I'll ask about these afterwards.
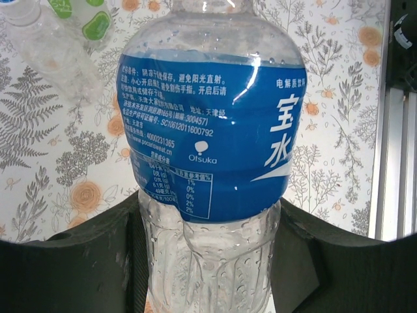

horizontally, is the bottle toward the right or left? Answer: Left
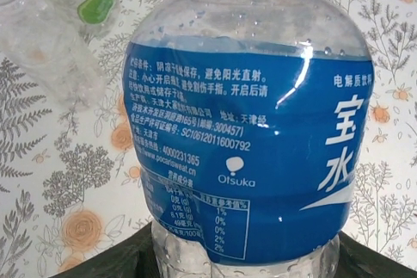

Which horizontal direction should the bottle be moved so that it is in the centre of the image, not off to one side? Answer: Right
